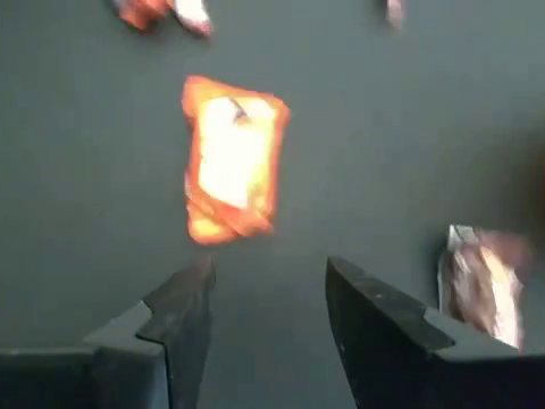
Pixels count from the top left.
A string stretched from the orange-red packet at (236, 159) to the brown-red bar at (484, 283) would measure 5.3 inches.
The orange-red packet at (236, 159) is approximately 1.8 inches in width.
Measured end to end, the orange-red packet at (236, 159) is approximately 3.0 inches.
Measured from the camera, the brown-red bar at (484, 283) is 7.1 inches away.
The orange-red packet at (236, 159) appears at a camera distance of 7.1 inches.
